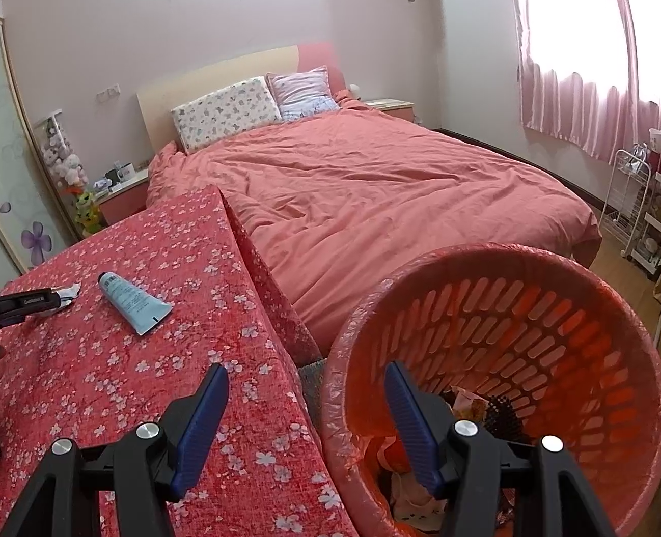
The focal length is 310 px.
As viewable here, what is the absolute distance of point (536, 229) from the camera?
705 millimetres

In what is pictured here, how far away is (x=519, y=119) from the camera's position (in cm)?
196.9

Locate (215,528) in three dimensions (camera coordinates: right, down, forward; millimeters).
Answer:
(-54, 126, 106)

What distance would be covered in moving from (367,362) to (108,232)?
17.23 inches

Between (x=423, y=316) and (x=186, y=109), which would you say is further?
(x=186, y=109)

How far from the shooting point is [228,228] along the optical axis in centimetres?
33.7

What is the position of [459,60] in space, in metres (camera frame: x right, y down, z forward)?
(1.177, -1.870, 2.193)

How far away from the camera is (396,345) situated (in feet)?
0.899

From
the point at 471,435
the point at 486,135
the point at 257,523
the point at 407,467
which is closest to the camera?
the point at 471,435

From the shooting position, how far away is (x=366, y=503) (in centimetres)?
12.1

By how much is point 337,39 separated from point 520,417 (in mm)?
2620

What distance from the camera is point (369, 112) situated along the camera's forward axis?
5.928 ft

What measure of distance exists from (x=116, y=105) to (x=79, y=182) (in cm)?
59.1

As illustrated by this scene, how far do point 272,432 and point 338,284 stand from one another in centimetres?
47.4

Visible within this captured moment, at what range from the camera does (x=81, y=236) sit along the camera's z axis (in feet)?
5.901

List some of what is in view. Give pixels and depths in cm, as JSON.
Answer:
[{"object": "orange basket", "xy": [563, 284], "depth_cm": 23.0}, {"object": "bed", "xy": [390, 197], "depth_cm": 88.6}]

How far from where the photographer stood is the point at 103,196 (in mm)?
1594

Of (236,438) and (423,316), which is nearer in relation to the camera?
(236,438)
